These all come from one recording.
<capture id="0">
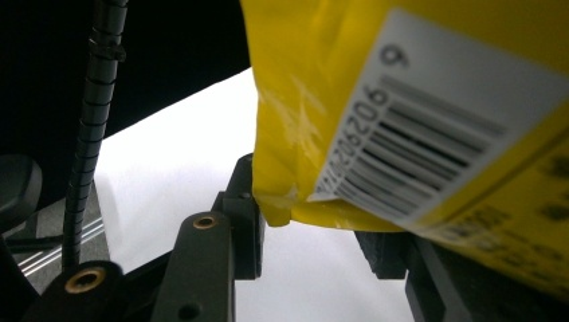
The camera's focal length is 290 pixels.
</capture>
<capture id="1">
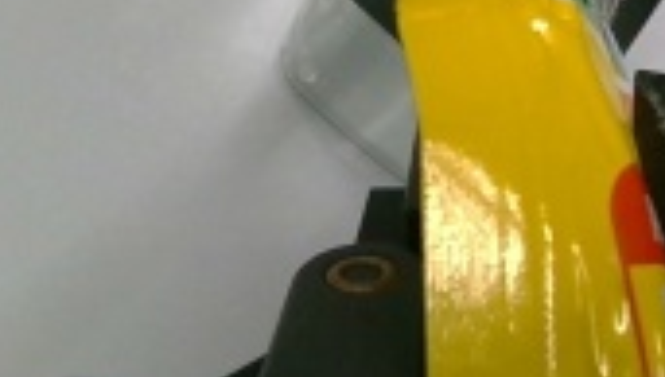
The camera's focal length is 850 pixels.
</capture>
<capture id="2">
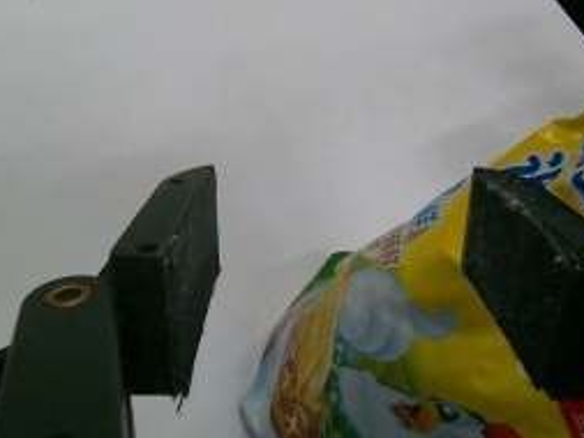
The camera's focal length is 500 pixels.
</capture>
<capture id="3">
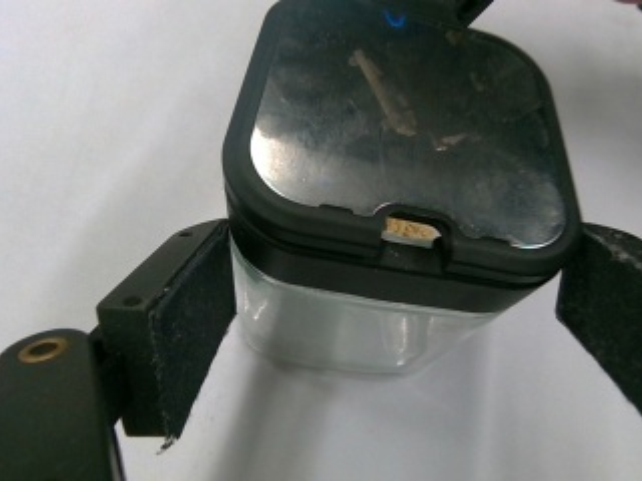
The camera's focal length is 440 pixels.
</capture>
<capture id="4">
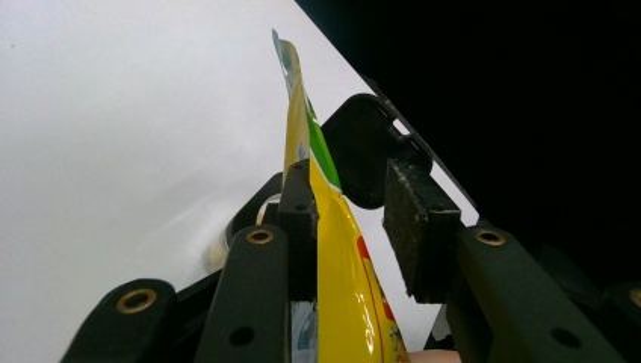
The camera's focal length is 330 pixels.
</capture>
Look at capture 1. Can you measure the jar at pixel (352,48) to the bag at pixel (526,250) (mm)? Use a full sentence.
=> The distance of the jar at pixel (352,48) from the bag at pixel (526,250) is about 152 millimeters.
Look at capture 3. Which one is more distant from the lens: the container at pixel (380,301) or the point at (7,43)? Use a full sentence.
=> Of the container at pixel (380,301) and the point at (7,43), the one with the larger depth is the point at (7,43).
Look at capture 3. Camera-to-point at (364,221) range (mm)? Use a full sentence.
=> The camera sees the point at (364,221) at a depth of 72 millimeters.
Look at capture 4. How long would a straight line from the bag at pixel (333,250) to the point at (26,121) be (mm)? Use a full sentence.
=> The direct distance between the bag at pixel (333,250) and the point at (26,121) works out to 279 millimeters.
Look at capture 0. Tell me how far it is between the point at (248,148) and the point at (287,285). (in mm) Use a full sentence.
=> The segment joining the point at (248,148) and the point at (287,285) has a length of 146 millimeters.
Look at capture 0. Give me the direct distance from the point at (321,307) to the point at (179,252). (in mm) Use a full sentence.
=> The point at (179,252) lies at a distance from the point at (321,307) of about 155 millimeters.
